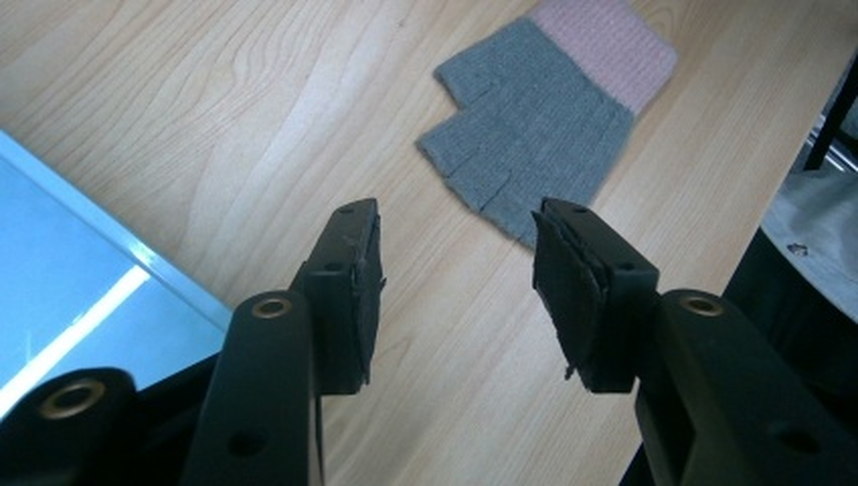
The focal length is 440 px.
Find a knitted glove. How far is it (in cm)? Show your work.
Location: (553, 86)
Opposite edges: (482, 43), (610, 165)
Size in pixels = √((610 − 482)² + (165 − 43)²) = 177 px
Physical size ≈ 10.0 cm
Distance from the camera = focal length × physical size ÷ size in pixels = 440 × 10.0 ÷ 177 = 24.9 cm
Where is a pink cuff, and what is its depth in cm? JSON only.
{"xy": [597, 29], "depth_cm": 26.7}
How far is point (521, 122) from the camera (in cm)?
24.2
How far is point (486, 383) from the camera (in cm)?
21.3
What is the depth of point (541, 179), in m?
0.24
